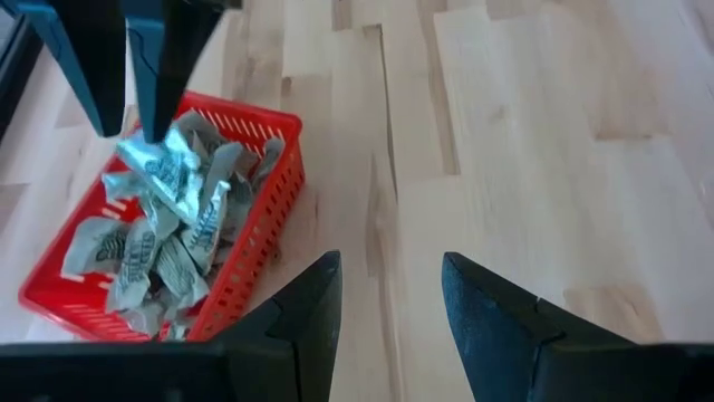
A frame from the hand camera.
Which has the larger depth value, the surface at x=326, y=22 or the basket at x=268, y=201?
Comparing how far the surface at x=326, y=22 and the basket at x=268, y=201 are from the camera, the farther is the surface at x=326, y=22.

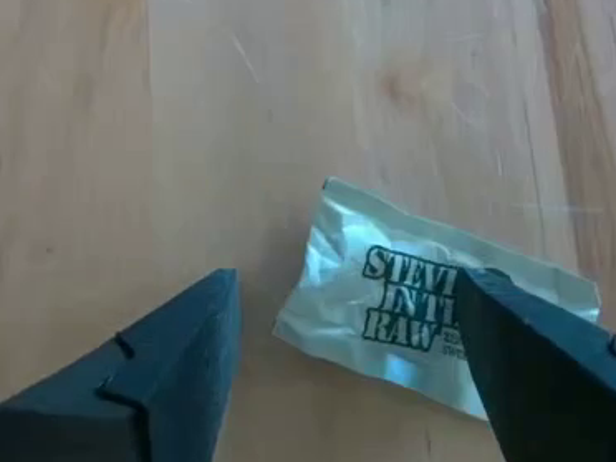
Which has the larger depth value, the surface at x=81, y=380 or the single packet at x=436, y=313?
Comparing how far the surface at x=81, y=380 and the single packet at x=436, y=313 are from the camera, the farther is the single packet at x=436, y=313.

